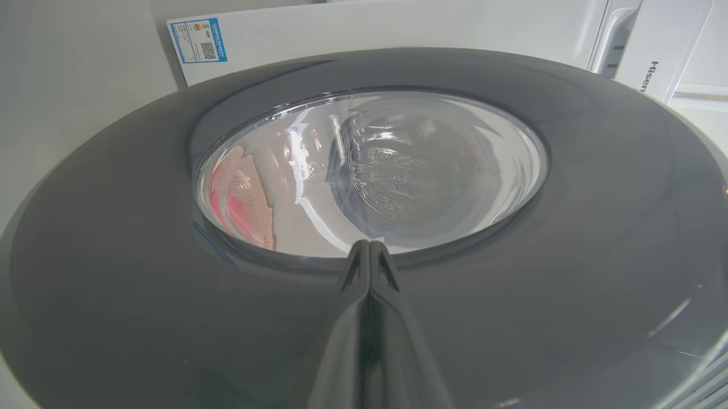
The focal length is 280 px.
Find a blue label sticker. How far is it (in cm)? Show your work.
Location: (198, 39)
Endpoints: (195, 20), (199, 62)
Size in pixels = sqrt((199 - 195)**2 + (62 - 20)**2) = 42 px
Real size ~ 6.7 cm
Depth = focal length * real size / size in pixels = 280 * 6.7 / 42 = 44.7 cm
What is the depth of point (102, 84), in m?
0.406
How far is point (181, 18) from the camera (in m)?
0.458
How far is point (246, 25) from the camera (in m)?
0.445
